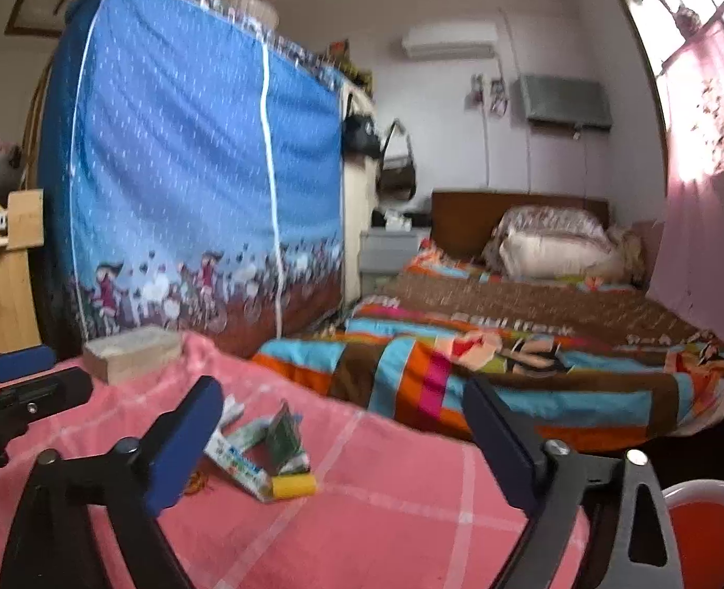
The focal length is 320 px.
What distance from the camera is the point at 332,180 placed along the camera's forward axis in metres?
1.685

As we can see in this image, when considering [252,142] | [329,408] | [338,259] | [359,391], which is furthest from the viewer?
[338,259]

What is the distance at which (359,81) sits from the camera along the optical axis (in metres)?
2.202

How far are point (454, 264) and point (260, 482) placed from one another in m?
1.974

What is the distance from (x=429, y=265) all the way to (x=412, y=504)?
1760 millimetres

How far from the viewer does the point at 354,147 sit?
178.3 cm

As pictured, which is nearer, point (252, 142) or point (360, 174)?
point (252, 142)

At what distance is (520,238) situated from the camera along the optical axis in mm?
1662

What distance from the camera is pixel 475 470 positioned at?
0.676 ft

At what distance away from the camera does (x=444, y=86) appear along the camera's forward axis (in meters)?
2.143

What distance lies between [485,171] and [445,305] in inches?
62.84

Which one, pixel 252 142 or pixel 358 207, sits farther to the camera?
pixel 358 207

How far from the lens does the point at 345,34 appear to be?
90.59 inches

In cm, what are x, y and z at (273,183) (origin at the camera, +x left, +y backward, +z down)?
(34.4, -118.0, -43.8)

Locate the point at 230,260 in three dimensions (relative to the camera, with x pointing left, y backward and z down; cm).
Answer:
(43.6, -100.0, -11.3)

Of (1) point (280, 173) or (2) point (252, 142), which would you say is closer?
(2) point (252, 142)

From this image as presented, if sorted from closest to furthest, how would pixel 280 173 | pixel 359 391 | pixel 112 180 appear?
pixel 359 391, pixel 112 180, pixel 280 173

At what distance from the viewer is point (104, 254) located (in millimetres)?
607

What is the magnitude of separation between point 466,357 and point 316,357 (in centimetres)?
26.9

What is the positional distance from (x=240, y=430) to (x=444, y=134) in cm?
254.7

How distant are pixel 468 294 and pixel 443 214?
46.27 inches

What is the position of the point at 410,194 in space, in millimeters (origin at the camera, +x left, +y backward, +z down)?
(-386, -2425, -781)

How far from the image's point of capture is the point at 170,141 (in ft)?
2.393
